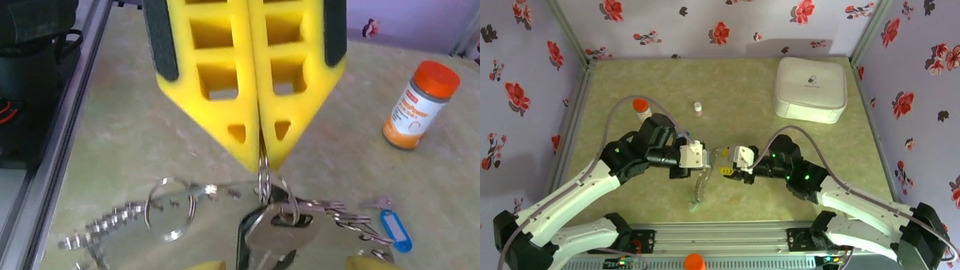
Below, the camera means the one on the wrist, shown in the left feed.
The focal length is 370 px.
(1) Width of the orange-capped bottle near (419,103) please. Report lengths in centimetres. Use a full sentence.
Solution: The estimated width of the orange-capped bottle near (419,103) is 4.7 centimetres.
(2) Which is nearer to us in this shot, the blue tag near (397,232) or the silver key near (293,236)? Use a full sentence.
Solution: In the comparison between the blue tag near (397,232) and the silver key near (293,236), the closer to the camera is the silver key.
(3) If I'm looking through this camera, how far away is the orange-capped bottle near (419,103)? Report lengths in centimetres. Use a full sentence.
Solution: The depth of the orange-capped bottle near (419,103) is 43.6 centimetres.
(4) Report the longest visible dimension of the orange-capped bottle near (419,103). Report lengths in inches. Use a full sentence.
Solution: The length of the orange-capped bottle near (419,103) is about 4.5 inches.
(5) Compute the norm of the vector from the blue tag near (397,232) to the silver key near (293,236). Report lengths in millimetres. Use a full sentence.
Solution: The distance of the blue tag near (397,232) from the silver key near (293,236) is about 296 millimetres.
